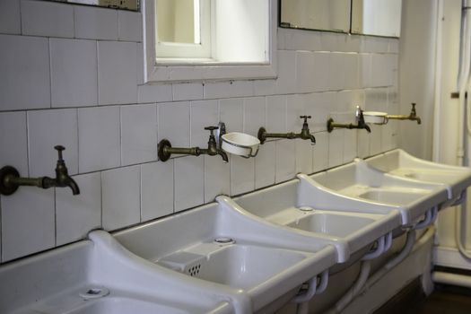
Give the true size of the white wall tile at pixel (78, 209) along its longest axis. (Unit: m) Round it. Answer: 0.18 metres
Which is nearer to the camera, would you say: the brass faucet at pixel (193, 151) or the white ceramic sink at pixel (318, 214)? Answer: the brass faucet
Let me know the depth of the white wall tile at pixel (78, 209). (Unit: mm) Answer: 2271 millimetres
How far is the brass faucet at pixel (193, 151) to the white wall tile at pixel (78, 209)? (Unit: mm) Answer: 340 millimetres
